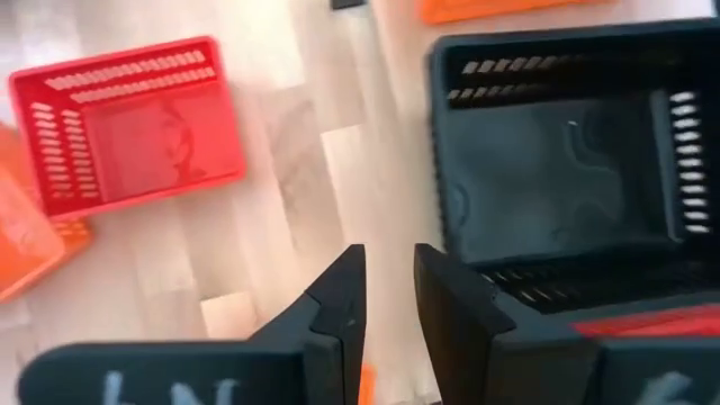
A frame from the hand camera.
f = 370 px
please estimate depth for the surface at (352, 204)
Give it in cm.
34.2
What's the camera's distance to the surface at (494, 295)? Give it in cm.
7.3
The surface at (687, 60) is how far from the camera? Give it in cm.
29.5
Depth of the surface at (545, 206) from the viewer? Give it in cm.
34.8
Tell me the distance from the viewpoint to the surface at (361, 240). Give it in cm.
34.2
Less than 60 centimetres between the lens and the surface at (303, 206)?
yes
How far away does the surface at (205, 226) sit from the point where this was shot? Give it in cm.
33.2
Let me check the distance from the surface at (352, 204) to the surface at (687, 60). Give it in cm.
30.4
